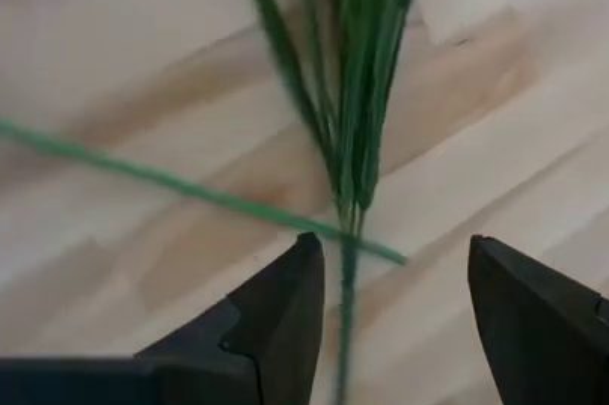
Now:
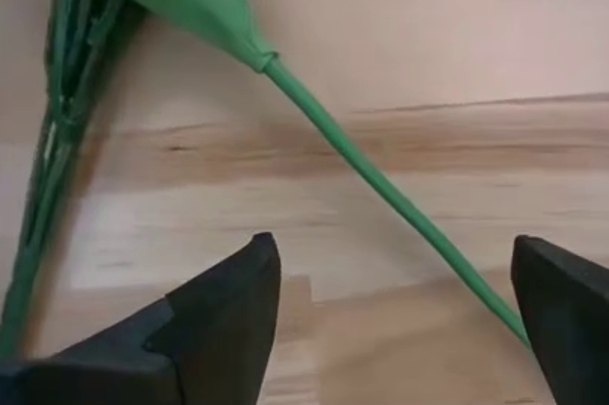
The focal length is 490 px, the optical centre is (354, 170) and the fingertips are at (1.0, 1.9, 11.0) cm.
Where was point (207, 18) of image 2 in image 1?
out of view
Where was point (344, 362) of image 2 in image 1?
[147, 272]
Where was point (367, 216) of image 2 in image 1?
[105, 184]
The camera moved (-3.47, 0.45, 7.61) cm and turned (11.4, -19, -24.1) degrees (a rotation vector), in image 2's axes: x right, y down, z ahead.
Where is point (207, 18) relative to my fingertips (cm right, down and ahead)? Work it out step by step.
Match in image 1: out of view, so can't triangulate
Estimated depth ≈ 10.7 cm
Right of the camera = (x - centre x) × depth / focal length = (207 - 354) × 10.7 / 490 = -3.2 cm
Down from the camera = (y - centre y) × depth / focal length = (18 - 170) × 10.7 / 490 = -3.3 cm
Offset = (right, down, depth) - fingertips = (-3.2, -3.3, 10.7) - (1.0, 1.9, 11.0) = (-4.2, -5.2, -0.3) cm
If I closed now, would that point be between the fingertips? no
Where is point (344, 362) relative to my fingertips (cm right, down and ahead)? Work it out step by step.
Match in image 1: (147, 272)
Lens distortion: small
With the camera's turn undone = (147, 272) rotated by (-11.4, 19, 24.1) degrees = (270, 304)
Parallax in x = 270 - 344 = -74 px
Pixels from centre = 270 - 354 = -84 px
Depth = (focal length × move right - pixels from centre × move ahead) / parallax = (490 × (-3.47) - (-84) × 7.61) / (-74) = (-1700.3 - (-639.24)) / (-74) = -1061.06 / (-74) = 14.3 cm
Right of the camera = (x - centre x) × depth / focal length = (344 - 354) × 14.3 / 490 = -0.3 cm
Down from the camera = (y - centre y) × depth / focal length = (362 - 170) × 14.3 / 490 = 5.6 cm
Offset = (right, down, depth) - fingertips = (-0.3, 5.6, 14.3) - (1.0, 1.9, 11.0) = (-1.3, 3.7, 3.3) cm
If I closed now, would that point be between the fingertips? no
